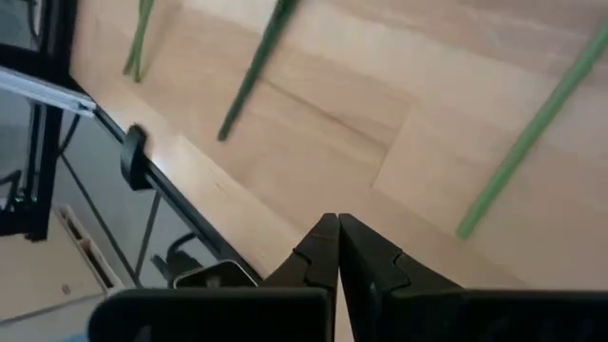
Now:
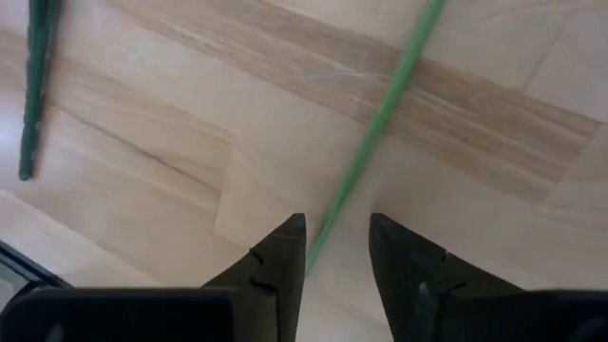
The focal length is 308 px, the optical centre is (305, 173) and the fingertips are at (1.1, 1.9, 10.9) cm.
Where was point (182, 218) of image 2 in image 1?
[346, 173]
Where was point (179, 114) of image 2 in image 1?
[368, 81]
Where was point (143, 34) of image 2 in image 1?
[353, 22]
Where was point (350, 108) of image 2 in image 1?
[543, 65]
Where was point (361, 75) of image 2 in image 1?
[561, 33]
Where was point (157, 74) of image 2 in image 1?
[357, 50]
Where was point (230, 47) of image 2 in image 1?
[429, 24]
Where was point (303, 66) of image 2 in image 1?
[500, 31]
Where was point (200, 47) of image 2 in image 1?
[401, 26]
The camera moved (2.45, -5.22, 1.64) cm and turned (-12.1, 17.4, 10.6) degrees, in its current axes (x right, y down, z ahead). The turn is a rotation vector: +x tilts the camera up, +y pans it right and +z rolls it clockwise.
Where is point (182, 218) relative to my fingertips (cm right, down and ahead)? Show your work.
Same point in image 1: (346, 173)
Lens distortion: small
Corrected for the turn = (346, 173) rotated by (12.1, -17.4, -10.6) degrees = (245, 108)
Parallax in y = 108 - 218 = -110 px
Pixels from centre = 108 - 173 = -65 px
Depth = (focal length · move down - pixels from centre · move ahead) / parallax = (308 · (-5.22) - (-65) · 1.64) / (-110) = (-1607.76 - (-106.6)) / (-110) = -1501.16 / (-110) = 13.6 cm
Right of the camera = (x - centre x) · depth / focal length = (182 - 305) · 13.6 / 308 = -5.4 cm
Down from the camera = (y - centre y) · depth / focal length = (218 - 173) · 13.6 / 308 = 2.0 cm
Offset = (right, down, depth) - fingertips = (-5.4, 2.0, 13.6) - (1.1, 1.9, 10.9) = (-6.5, 0.1, 2.7) cm
Between the fingers? no
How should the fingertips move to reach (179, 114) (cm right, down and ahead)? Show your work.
Same point in image 1: (368, 81)
Lens distortion: small
Corrected for the turn = (368, 81) rotated by (12.1, -17.4, -10.6) degrees = (249, 3)
Parallax in y = 3 - 114 = -111 px
Pixels from centre = 3 - 173 = -170 px
Depth = (focal length · move down - pixels from centre · move ahead) / parallax = (308 · (-5.22) - (-170) · 1.64) / (-111) = (-1607.76 - (-278.8)) / (-111) = -1328.96 / (-111) = 12.0 cm
Right of the camera = (x - centre x) · depth / focal length = (179 - 305) · 12.0 / 308 = -4.9 cm
Down from the camera = (y - centre y) · depth / focal length = (114 - 173) · 12.0 / 308 = -2.3 cm
Offset = (right, down, depth) - fingertips = (-4.9, -2.3, 12.0) - (1.1, 1.9, 10.9) = (-6.0, -4.2, 1.1) cm
Between the fingers? no
